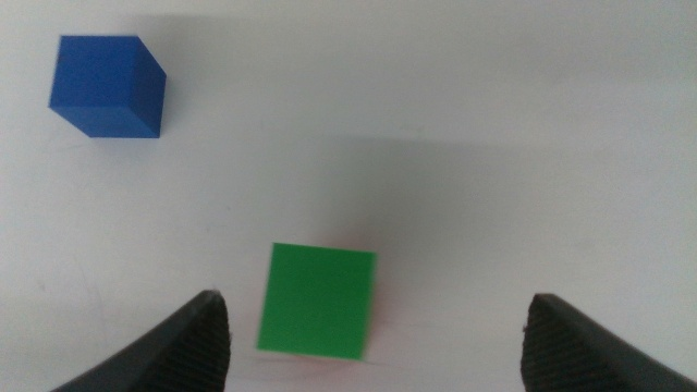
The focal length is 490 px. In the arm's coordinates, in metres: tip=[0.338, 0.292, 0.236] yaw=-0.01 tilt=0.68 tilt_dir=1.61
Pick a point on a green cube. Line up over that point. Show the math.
Green cube: at (316, 317)
Where the gripper would land: (372, 348)
Offset right in the picture ≈ -0.026 m
Offset up in the picture ≈ 0.011 m
Picture right, in the arm's axes = (cos(yaw), sin(yaw)) = (cos(-0.01), sin(-0.01)) = (1.000, -0.010)
Picture up, in the arm's axes = (-sin(yaw), cos(yaw)) = (0.010, 1.000)
Move = offset right · picture right + offset up · picture up = -0.026 · (1.000, -0.010) + 0.011 · (0.010, 1.000) = (-0.026, 0.011) m
New position = tip + move = (0.338, 0.292) + (-0.026, 0.011) = (0.312, 0.303) m
Length of the move = √((-0.026)² + 0.011²) = 0.028 m
Lined up to begin with (within 0.02 m)? 0.028 ≥ 0.02, so no
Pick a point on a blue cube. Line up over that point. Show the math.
Blue cube: at (107, 94)
Where the gripper would land: (372, 348)
Offset right in the picture ≈ -0.166 m
Offset up in the picture ≈ 0.150 m
Picture right, in the arm's axes = (cos(yaw), sin(yaw)) = (cos(-0.01), sin(-0.01)) = (1.000, -0.010)
Picture up, in the arm's axes = (-sin(yaw), cos(yaw)) = (0.010, 1.000)
Move = offset right · picture right + offset up · picture up = -0.166 · (1.000, -0.010) + 0.150 · (0.010, 1.000) = (-0.165, 0.152) m
New position = tip + move = (0.338, 0.292) + (-0.165, 0.152) = (0.173, 0.444) m
Length of the move = √((-0.165)² + 0.152²) = 0.224 m
Lined up to begin with (within 0.02 m)? 0.224 ≥ 0.02, so no
